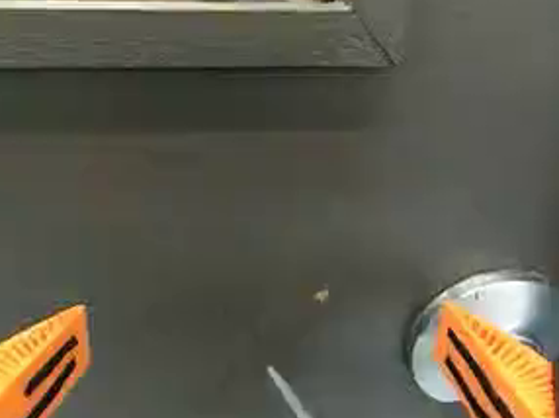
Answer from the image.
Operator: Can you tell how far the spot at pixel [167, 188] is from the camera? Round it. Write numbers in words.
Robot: Twenty centimetres.
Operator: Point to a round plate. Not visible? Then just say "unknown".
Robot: [552, 301]
